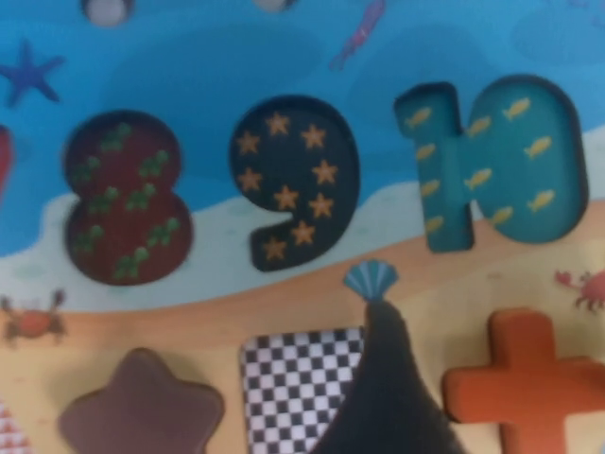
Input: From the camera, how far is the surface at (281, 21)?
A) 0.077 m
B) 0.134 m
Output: B
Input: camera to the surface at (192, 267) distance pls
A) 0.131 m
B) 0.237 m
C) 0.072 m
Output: A
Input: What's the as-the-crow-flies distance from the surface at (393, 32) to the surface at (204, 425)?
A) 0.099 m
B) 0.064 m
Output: A
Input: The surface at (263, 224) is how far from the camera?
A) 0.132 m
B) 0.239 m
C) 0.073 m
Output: A
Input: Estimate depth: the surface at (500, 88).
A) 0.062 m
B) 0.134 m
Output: B
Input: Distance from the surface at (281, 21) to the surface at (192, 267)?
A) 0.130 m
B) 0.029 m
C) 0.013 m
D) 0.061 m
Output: D
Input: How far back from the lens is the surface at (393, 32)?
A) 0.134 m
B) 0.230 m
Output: A
